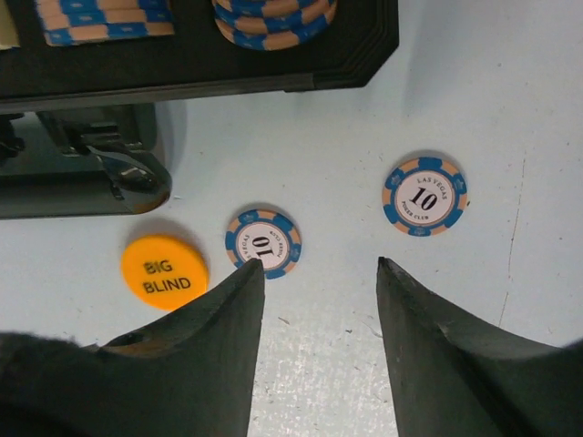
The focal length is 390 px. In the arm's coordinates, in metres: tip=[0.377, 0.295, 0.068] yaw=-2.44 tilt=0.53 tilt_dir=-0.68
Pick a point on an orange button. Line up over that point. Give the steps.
Orange button: pixel (163, 264)
Where the gripper would land: (331, 218)
Offset right in the picture: about -0.090 m
Offset up in the picture: about -0.030 m
Picture right, in the arm's axes = (cos(yaw), sin(yaw)) = (cos(-2.44), sin(-2.44)) = (-0.764, -0.645)
Picture up, in the arm's axes = (-sin(yaw), cos(yaw)) = (0.645, -0.764)
Move = offset right * picture right + offset up * picture up = -0.090 * (-0.764, -0.645) + (-0.030) * (0.645, -0.764) = (0.049, 0.081) m
Target = tip + move = (0.377, 0.295) + (0.049, 0.081) = (0.426, 0.376) m
Distance to move = sqrt(0.049^2 + 0.081^2) = 0.095 m
Lined up already (within 0.02 m)? 0.095 >= 0.02, so no
